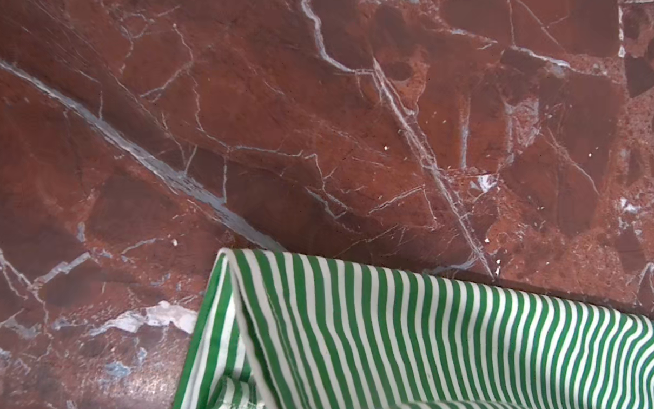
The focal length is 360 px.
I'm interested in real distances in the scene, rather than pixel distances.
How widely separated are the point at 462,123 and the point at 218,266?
15.1 centimetres

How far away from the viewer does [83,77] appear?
173mm

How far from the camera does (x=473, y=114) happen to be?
0.21 meters

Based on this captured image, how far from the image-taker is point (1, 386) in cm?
17.0

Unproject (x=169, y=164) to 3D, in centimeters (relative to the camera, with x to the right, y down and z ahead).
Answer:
(-7.4, -1.6, 18.1)

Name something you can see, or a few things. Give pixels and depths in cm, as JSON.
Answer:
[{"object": "striped cloth", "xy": [504, 371], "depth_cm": 21.3}]

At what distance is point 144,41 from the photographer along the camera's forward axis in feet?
0.58

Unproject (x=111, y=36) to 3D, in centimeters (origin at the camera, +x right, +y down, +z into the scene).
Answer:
(-9.4, -6.7, 17.4)

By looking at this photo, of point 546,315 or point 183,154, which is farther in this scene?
point 546,315

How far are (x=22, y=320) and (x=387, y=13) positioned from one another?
224 millimetres

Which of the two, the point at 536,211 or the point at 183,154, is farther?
the point at 536,211

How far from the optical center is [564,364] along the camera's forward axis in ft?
0.73

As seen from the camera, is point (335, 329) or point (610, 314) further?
point (610, 314)

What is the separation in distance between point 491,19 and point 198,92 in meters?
0.16

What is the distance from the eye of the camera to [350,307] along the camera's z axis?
18.4 cm

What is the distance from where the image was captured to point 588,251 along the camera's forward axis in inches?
9.15

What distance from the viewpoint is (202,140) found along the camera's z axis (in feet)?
0.60

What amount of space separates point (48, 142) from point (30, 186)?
0.066ft
